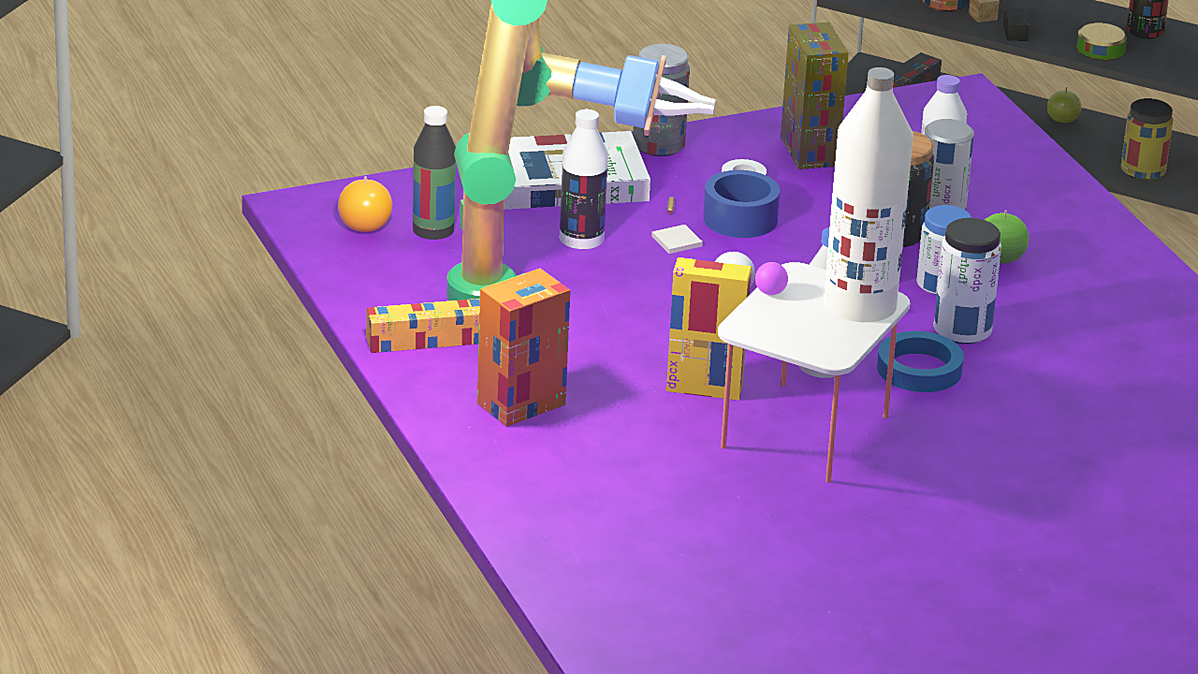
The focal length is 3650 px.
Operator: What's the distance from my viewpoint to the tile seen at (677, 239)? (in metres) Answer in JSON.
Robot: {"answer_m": 4.82}
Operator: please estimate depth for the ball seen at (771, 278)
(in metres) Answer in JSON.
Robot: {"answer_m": 4.37}
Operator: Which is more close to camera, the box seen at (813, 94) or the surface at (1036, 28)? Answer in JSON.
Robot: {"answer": "box seen at (813, 94)"}
